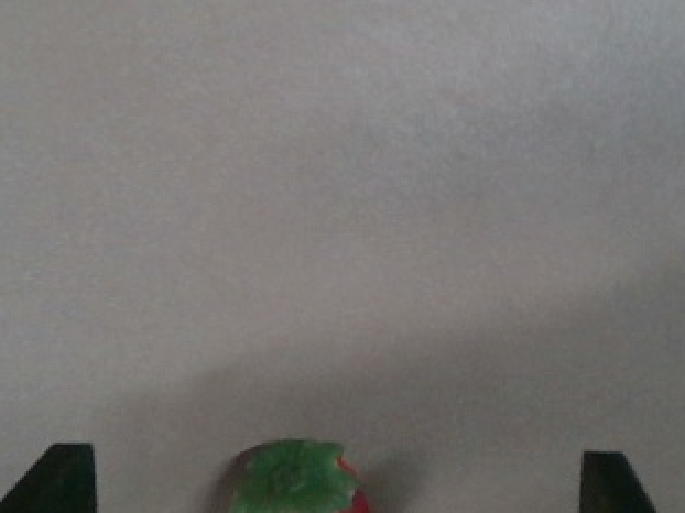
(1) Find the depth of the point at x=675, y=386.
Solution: Depth: 22.4 centimetres.
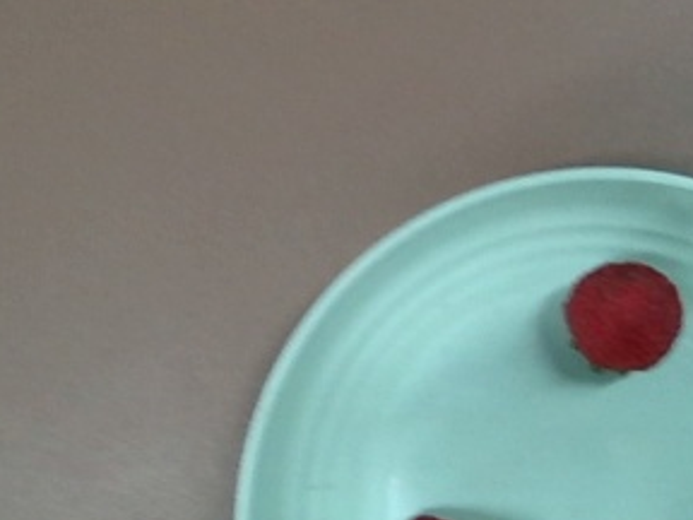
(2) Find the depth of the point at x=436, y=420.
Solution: Depth: 27.4 centimetres.
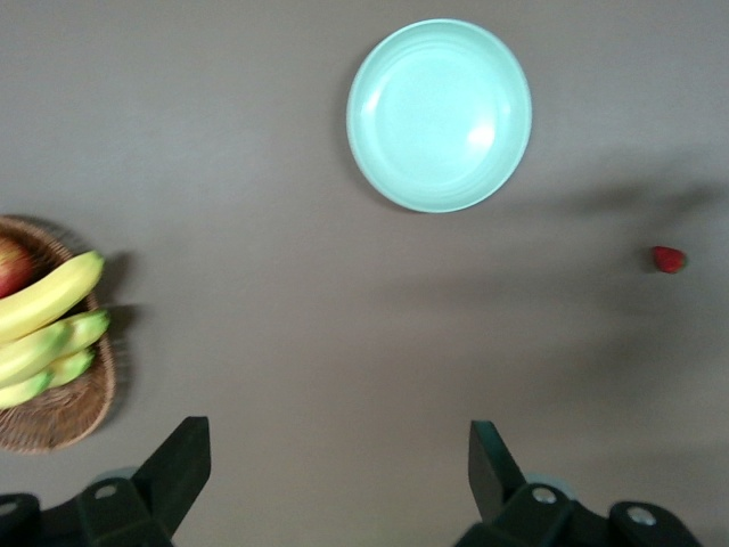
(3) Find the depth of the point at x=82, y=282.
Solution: Depth: 44.8 centimetres.
